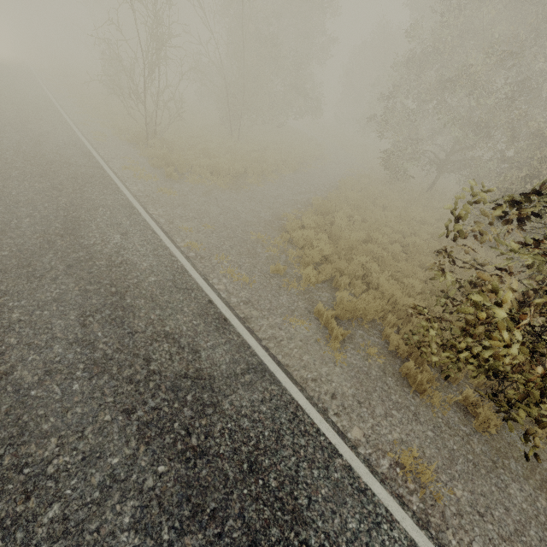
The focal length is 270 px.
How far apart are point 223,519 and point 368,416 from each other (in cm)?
270

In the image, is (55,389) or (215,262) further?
(215,262)

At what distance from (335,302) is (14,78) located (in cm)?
2769

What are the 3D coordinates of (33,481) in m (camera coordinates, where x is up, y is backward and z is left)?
(-2.19, -2.87, 2.52)

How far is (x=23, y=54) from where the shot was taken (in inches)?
1241

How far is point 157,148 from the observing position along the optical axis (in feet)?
42.3

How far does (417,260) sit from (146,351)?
8.93m

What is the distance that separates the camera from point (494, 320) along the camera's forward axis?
2.96 meters

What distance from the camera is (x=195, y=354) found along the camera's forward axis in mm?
4590

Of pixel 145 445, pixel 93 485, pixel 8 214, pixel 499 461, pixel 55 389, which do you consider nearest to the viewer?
pixel 93 485

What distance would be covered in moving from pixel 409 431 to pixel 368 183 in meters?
15.9

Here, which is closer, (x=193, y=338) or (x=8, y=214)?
(x=193, y=338)

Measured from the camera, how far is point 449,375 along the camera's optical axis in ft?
12.9

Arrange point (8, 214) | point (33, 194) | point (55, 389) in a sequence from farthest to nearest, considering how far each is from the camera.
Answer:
point (33, 194), point (8, 214), point (55, 389)

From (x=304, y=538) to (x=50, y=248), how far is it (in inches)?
267

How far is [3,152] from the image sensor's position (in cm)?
913

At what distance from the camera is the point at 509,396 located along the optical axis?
10.7 ft

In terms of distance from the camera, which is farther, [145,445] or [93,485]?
[145,445]

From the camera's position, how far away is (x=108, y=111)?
17.1m

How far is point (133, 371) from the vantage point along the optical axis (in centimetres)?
409

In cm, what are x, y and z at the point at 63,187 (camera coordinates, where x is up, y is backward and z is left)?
(256, -816, 626)

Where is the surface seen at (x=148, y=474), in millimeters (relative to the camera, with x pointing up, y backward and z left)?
(-2306, -3133, 1434)

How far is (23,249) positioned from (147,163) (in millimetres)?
7712
